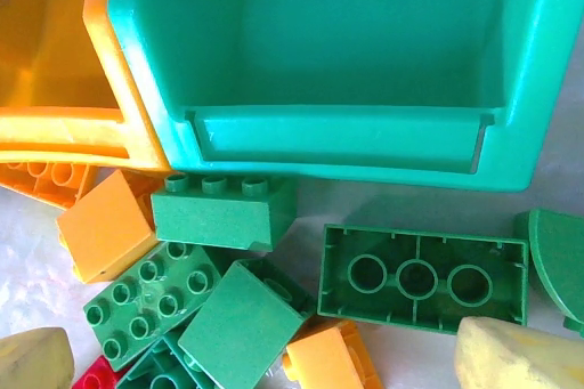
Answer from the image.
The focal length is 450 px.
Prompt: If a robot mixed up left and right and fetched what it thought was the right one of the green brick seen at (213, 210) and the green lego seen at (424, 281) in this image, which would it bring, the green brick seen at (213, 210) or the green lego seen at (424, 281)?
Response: the green brick

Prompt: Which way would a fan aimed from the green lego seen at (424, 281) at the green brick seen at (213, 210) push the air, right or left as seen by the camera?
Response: left

